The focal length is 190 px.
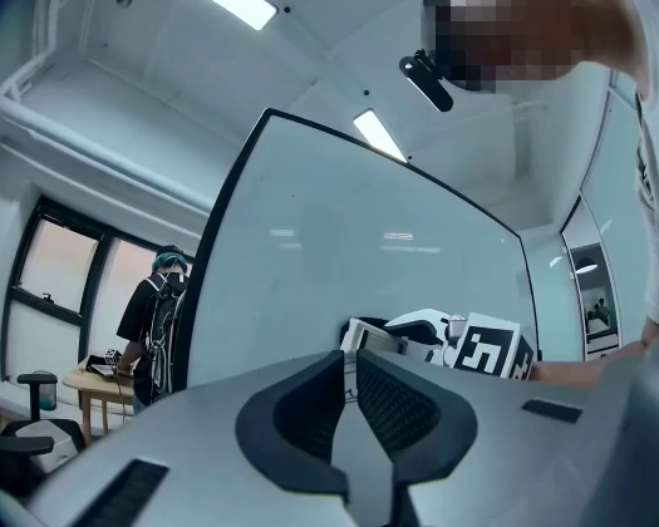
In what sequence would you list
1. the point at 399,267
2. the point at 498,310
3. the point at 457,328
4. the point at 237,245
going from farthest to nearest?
the point at 498,310 > the point at 399,267 > the point at 237,245 > the point at 457,328

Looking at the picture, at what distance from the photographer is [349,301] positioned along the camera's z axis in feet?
0.992

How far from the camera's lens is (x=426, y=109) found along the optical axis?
1592 millimetres

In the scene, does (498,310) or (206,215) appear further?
(206,215)

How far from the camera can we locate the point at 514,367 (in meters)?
0.109

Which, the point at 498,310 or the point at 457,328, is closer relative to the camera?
the point at 457,328

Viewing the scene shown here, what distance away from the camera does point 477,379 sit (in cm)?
6.1

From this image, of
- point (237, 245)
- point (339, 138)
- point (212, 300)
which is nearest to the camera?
point (212, 300)

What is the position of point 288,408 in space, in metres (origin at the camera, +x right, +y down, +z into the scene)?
(-0.017, 0.056, 0.063)

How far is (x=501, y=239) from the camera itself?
582 mm

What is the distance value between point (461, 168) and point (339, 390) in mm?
3192

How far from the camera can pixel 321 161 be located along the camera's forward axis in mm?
366

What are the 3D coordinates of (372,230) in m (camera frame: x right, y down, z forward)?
(0.083, -0.065, 0.360)

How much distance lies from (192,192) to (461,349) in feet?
6.254

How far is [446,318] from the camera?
0.729 ft

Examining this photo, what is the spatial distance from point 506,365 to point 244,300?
303 mm

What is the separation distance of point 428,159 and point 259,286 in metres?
2.834

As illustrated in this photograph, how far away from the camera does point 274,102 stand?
1.621 metres

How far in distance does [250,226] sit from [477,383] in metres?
0.309

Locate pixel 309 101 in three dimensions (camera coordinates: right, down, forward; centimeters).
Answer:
(-24.5, -166.9, 160.3)

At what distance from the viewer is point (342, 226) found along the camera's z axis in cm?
33.8

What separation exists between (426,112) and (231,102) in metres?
2.147

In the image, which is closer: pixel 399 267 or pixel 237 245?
pixel 237 245
